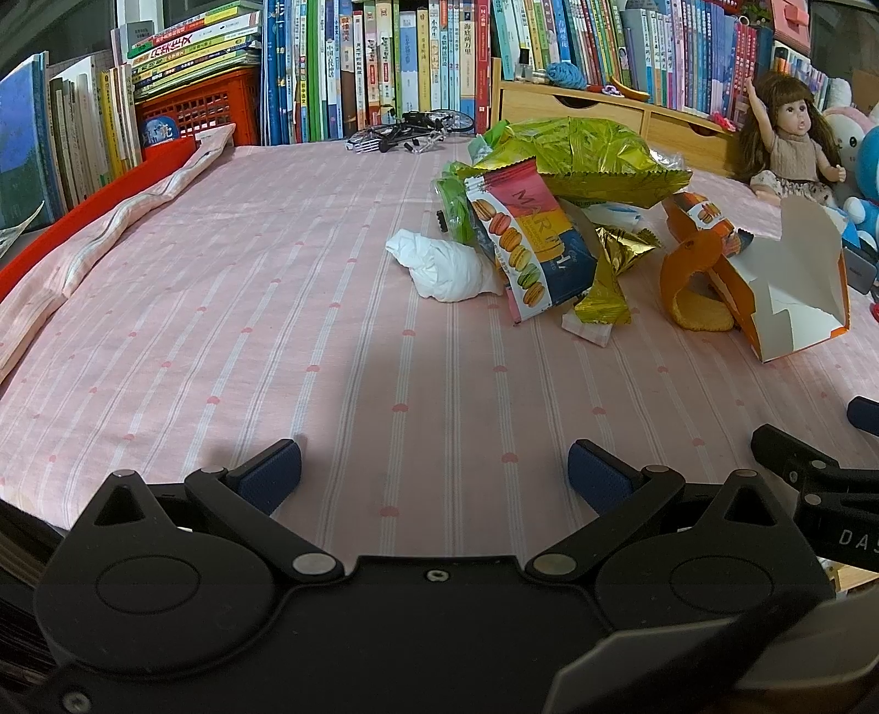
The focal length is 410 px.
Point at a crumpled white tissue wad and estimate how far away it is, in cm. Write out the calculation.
Position in the image: (443, 267)
Edges: (436, 300), (450, 240)
Size in pixels = √((450 - 436)² + (300 - 240)²) = 62 px
Real size ≈ 3.5 cm
Depth = focal length × real size / size in pixels = 410 × 3.5 / 62 = 23.1 cm
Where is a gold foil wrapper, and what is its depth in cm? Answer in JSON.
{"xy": [605, 275], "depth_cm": 20.4}
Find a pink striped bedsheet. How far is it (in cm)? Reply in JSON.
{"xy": [231, 308], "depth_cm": 22.9}
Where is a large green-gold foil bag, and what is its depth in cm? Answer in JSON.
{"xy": [583, 154], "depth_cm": 23.8}
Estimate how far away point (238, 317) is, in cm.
22.3
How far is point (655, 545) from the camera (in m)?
0.059
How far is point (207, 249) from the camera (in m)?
0.290
